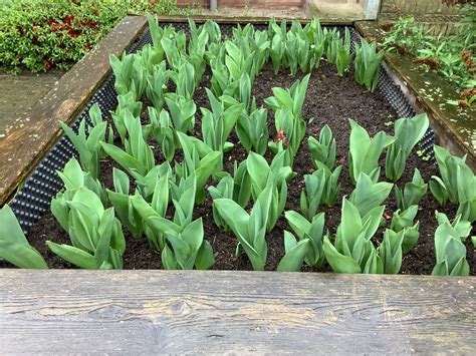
<question>In this picture, how far from the camera is the young plant near x=249, y=226? A rough figure will do.</question>
<answer>1.8 metres</answer>
